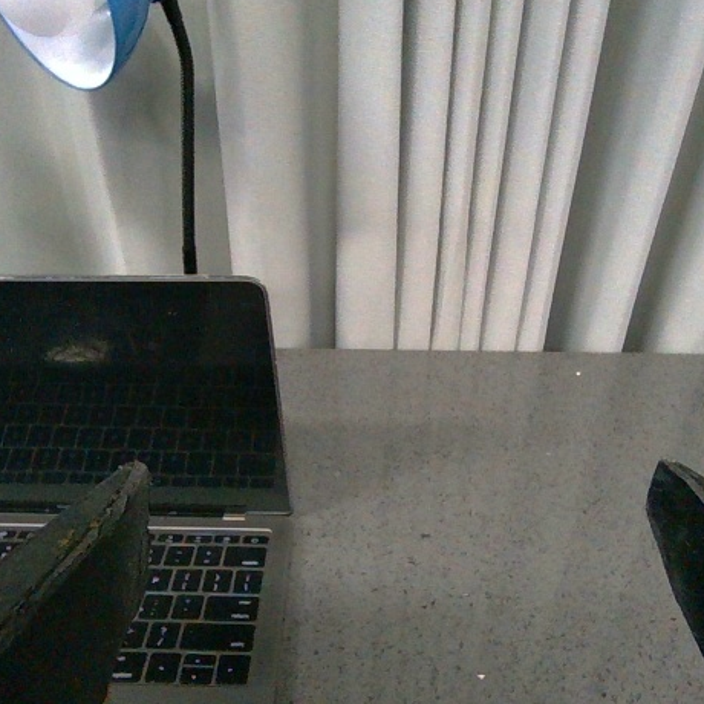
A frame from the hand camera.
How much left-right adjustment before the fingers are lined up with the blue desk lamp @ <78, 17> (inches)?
6 in to the left to line up with the blue desk lamp @ <78, 17>.
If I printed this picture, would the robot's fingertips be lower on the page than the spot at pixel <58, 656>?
No.
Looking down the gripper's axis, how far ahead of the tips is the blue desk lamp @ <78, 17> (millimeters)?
Around 332 mm forward.
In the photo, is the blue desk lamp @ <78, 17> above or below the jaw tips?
The blue desk lamp @ <78, 17> appears above the jaw tips in the photo.
